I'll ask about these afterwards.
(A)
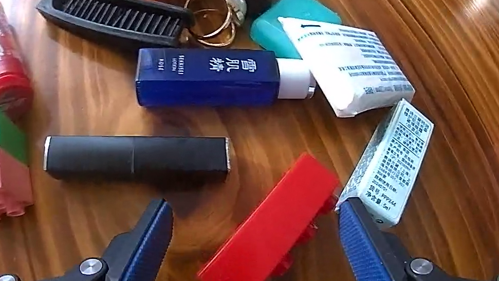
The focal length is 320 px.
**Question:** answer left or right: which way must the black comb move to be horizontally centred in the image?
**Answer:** Right

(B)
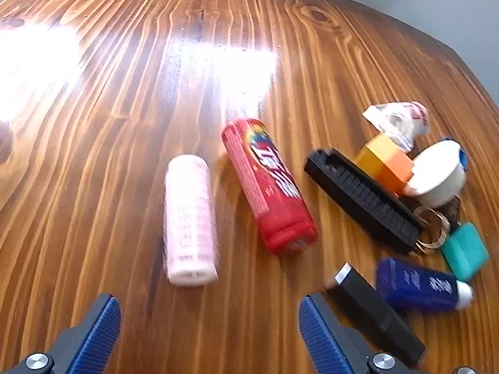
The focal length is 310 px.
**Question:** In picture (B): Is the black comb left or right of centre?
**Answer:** Right

